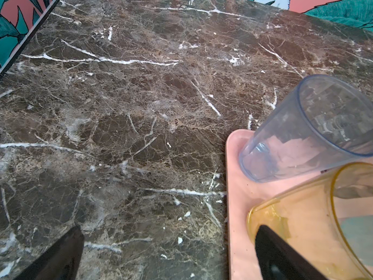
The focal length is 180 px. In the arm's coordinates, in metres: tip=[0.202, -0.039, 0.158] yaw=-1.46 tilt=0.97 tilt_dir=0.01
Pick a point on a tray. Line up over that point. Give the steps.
Tray: at (236, 199)
Where the gripper would land: (147, 237)
Gap right in the picture: about 0.124 m
Gap up in the picture: about 0.044 m
Picture right, in the arm's axes = (cos(yaw), sin(yaw)) = (cos(-1.46), sin(-1.46)) = (0.111, -0.994)
Picture up, in the arm's axes = (-sin(yaw), cos(yaw)) = (0.994, 0.111)
Move = gap right * picture right + gap up * picture up = 0.124 * (0.111, -0.994) + 0.044 * (0.994, 0.111) = (0.057, -0.118) m
Goal = tip + move = (0.202, -0.039) + (0.057, -0.118) = (0.259, -0.157) m
Length of the move = sqrt(0.057^2 + (-0.118)^2) = 0.131 m
Lined up already (within 0.02 m)? 0.131 >= 0.02, so no
